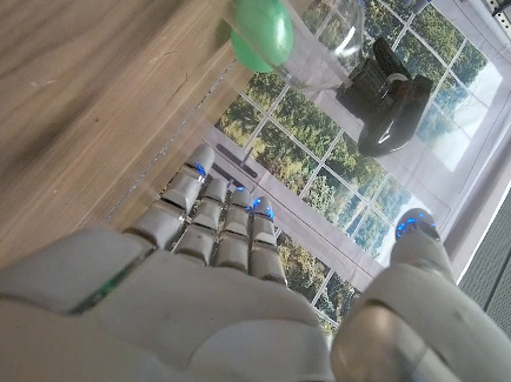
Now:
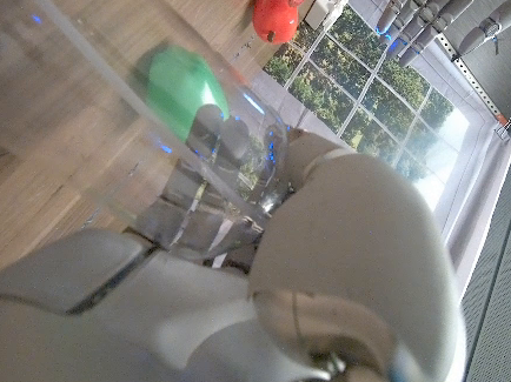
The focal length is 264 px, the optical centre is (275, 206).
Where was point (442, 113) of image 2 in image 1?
[474, 67]
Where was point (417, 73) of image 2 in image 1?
[451, 25]
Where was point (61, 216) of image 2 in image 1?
[164, 125]
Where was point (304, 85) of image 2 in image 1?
hidden
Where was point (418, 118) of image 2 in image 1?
[449, 72]
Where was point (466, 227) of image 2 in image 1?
[489, 181]
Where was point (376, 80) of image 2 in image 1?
[408, 32]
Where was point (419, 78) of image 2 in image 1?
[454, 30]
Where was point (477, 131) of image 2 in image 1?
[510, 86]
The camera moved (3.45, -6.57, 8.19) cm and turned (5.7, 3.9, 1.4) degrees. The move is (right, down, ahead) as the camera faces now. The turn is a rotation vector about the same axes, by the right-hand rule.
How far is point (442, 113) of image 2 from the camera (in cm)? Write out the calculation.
In image 1: (474, 67)
Lens distortion: small, but non-square pixels can throw off triangulation
Depth: about 91.3 cm
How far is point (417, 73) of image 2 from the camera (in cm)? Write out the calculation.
In image 1: (451, 25)
Lens distortion: small, but non-square pixels can throw off triangulation
Depth: about 89.9 cm
